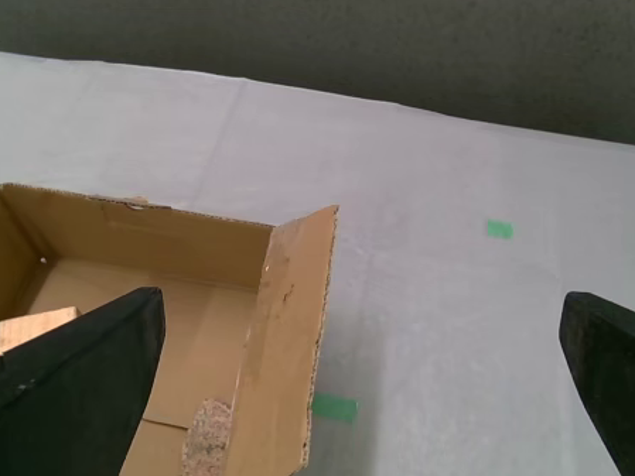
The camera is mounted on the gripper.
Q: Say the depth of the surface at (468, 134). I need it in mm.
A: 580 millimetres.
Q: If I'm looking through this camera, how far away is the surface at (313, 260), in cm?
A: 31.7 centimetres, roughly.
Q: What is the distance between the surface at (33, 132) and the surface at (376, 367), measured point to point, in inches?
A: roughly 16.8 inches
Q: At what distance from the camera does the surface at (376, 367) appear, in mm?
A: 438 millimetres or so.
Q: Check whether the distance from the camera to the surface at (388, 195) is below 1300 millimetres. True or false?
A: true
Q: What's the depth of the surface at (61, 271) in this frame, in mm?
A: About 473 millimetres.
